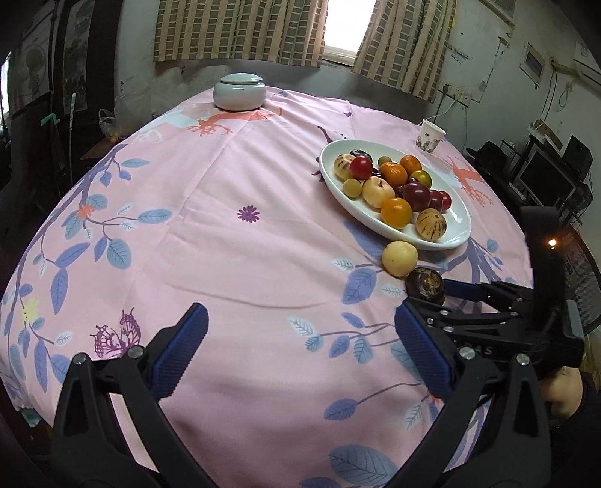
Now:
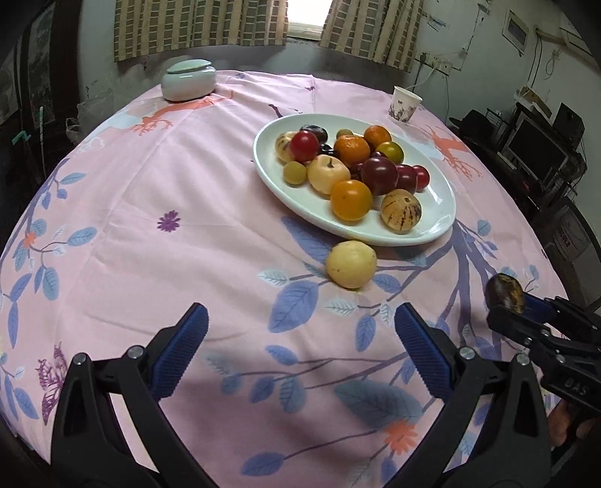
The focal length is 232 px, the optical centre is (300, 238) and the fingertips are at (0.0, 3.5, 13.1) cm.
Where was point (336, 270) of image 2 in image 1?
[391, 260]
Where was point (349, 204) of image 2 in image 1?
[396, 216]
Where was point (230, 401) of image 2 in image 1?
[314, 356]
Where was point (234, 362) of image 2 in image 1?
[316, 325]
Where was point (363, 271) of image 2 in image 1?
[409, 262]
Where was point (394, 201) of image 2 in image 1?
[428, 216]
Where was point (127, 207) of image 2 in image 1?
[203, 197]
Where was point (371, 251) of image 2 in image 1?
[414, 249]
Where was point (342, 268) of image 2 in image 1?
[395, 259]
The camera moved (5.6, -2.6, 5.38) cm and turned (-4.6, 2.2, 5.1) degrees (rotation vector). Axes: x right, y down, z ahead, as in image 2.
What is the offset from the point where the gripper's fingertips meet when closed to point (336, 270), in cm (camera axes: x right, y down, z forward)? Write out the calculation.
Match in image 1: (391, 260)
Lens distortion: too large to triangulate
Estimated depth ≈ 16.7 cm
Right of the camera = (x - centre x) × depth / focal length = (336 - 300) × 16.7 / 232 = 2.6 cm
Down from the camera = (y - centre y) × depth / focal length = (270 - 238) × 16.7 / 232 = 2.3 cm
Offset = (right, down, depth) - fingertips = (2.6, 2.3, 16.7) - (0.0, 3.5, 13.1) = (2.6, -1.2, 3.6) cm
If I closed now, would that point be between the fingertips? no
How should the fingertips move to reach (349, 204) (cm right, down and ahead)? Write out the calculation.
Match in image 1: (396, 216)
Lens distortion: too large to triangulate
Estimated depth ≈ 20.2 cm
Right of the camera = (x - centre x) × depth / focal length = (349 - 300) × 20.2 / 232 = 4.3 cm
Down from the camera = (y - centre y) × depth / focal length = (204 - 238) × 20.2 / 232 = -3.0 cm
Offset = (right, down, depth) - fingertips = (4.3, -3.0, 20.2) - (0.0, 3.5, 13.1) = (4.3, -6.5, 7.1) cm
If I closed now, would that point be between the fingertips? no
